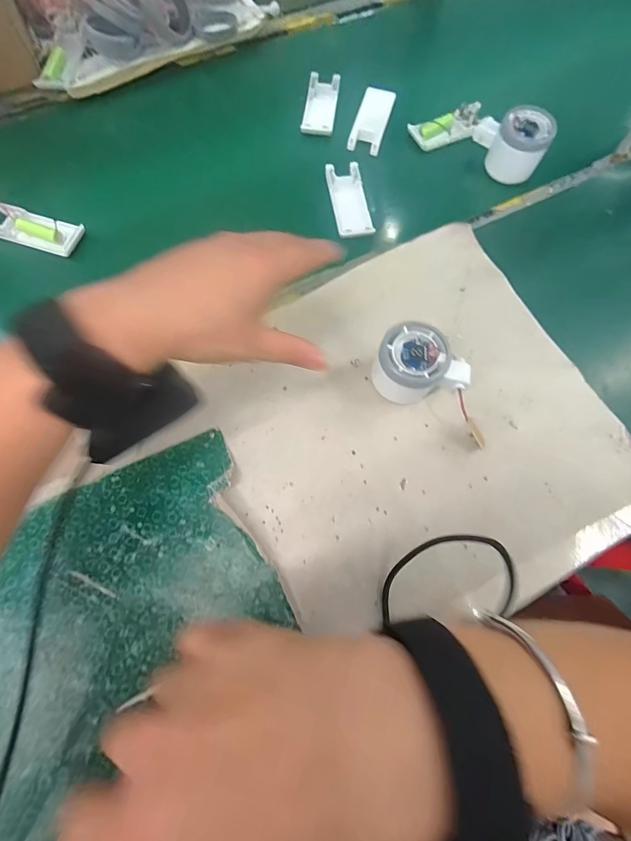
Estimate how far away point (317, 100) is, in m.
0.46
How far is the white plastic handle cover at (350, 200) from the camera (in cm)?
42.1
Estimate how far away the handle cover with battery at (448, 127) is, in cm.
46.2
